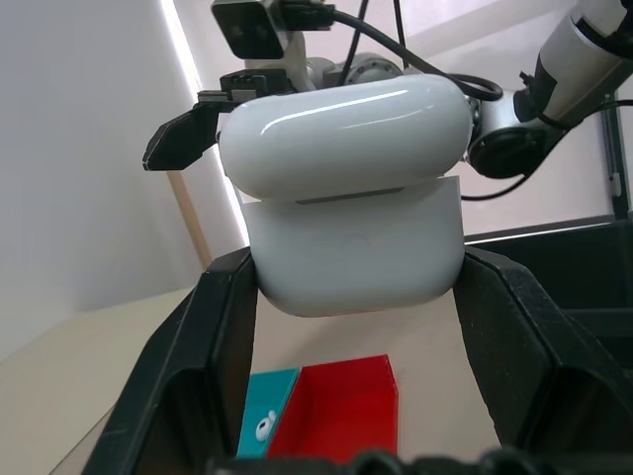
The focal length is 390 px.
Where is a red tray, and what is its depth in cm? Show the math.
Pixel: (313, 430)
Edge pixels: (286, 408), (397, 408)
Size in the image = 397 - 286 = 111 px
True size: about 7.9 cm
Depth = focal length * true size / size in the image = 390 * 7.9 / 111 = 27.8 cm
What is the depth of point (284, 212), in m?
0.09
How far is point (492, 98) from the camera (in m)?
0.34
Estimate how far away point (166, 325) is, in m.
0.07
